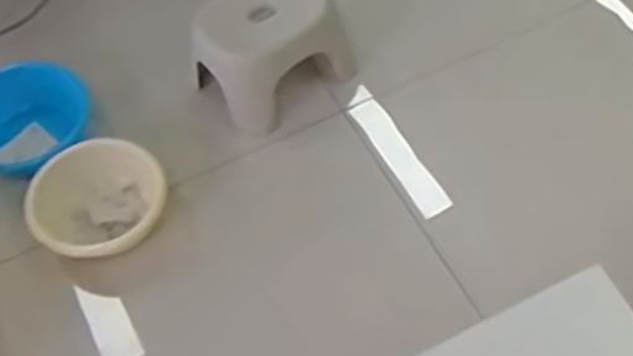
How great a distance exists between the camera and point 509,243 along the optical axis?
76.97 inches

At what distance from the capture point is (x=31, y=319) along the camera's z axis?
5.407ft

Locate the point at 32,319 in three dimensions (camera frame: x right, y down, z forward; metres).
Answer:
(-0.536, 0.273, 1.649)

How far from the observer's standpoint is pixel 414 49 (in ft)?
5.611

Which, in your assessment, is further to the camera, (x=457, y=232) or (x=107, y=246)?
(x=457, y=232)

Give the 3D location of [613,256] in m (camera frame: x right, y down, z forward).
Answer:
(0.732, 0.192, 1.951)

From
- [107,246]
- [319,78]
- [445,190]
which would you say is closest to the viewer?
[107,246]

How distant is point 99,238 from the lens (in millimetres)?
1591

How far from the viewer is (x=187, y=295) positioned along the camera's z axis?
1.767 metres

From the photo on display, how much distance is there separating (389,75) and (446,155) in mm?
249

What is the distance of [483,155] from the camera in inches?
73.65

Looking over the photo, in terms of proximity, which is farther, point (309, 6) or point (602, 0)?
point (602, 0)

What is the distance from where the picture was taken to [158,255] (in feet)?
5.717

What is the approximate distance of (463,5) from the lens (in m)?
2.066

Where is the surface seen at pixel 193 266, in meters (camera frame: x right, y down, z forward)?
(-0.252, 0.187, 1.764)

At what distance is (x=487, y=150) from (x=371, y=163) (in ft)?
0.991

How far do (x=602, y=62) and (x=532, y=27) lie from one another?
0.720 ft

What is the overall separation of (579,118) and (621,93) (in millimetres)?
115

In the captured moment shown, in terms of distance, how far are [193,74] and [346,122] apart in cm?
32.7

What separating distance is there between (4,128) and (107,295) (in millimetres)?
380

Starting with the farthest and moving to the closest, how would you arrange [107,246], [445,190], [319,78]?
[445,190]
[319,78]
[107,246]

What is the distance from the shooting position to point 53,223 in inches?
62.57
